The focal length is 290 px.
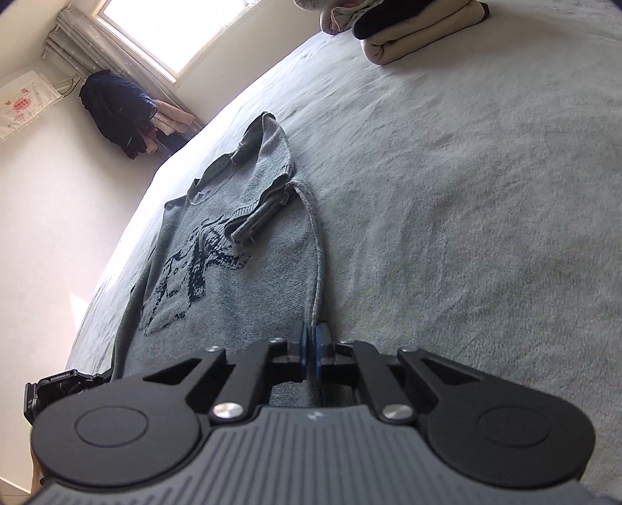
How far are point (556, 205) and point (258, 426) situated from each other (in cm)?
14.0

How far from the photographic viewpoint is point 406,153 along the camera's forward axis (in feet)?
0.605

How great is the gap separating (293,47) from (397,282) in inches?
97.56

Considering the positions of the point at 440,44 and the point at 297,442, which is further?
the point at 440,44

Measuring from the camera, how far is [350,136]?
9.94 inches

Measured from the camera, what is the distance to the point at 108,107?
1754mm

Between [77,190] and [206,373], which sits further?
[77,190]

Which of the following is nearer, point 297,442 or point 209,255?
point 297,442

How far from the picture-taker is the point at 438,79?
0.697 feet

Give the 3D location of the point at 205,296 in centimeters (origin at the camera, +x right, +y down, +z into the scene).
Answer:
(-9.9, 3.6, 25.4)

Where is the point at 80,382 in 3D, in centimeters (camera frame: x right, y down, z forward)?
(-32.4, 17.4, 27.6)

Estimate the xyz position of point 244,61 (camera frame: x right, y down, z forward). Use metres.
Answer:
(-0.579, -1.655, 1.975)

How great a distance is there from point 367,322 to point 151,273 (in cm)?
39.7

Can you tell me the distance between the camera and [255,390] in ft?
0.210

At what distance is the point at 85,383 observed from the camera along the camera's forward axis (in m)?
0.280

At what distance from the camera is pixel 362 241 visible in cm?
16.7

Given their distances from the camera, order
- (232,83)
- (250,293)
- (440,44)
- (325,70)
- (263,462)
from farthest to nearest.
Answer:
1. (232,83)
2. (325,70)
3. (440,44)
4. (250,293)
5. (263,462)

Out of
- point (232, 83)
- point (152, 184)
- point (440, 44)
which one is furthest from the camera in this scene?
point (232, 83)

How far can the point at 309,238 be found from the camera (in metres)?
0.196

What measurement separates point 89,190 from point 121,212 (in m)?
0.340

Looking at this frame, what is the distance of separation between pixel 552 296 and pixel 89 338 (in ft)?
3.347

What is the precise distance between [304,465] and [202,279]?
10.42 inches

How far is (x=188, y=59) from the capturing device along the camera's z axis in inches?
78.31
